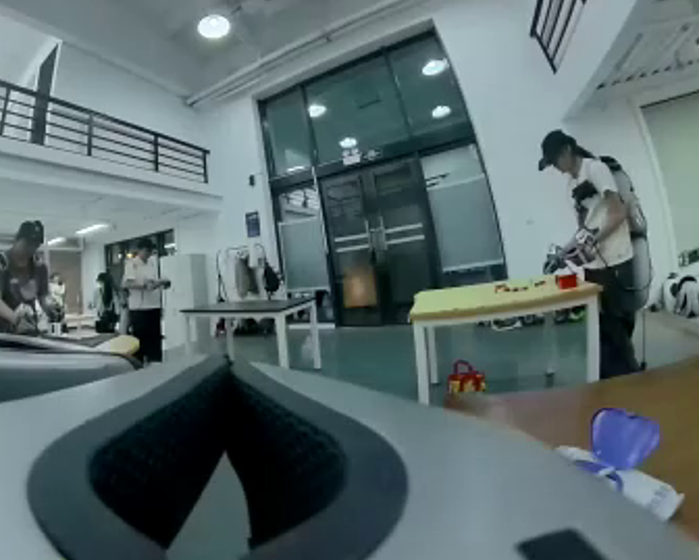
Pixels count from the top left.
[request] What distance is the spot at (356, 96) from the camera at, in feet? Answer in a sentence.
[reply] The z-distance from the camera to the spot at (356, 96) is 15.3 feet.
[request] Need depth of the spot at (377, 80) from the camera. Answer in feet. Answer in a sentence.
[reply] The spot at (377, 80) lies at roughly 14.8 feet from the camera.
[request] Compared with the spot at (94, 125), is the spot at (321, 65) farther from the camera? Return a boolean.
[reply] True
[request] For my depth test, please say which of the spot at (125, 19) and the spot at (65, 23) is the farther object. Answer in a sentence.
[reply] Of the spot at (125, 19) and the spot at (65, 23), the one farther from the camera is the spot at (125, 19).
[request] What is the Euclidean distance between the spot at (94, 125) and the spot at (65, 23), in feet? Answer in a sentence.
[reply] The spot at (94, 125) and the spot at (65, 23) sit about 5.4 feet from each other.
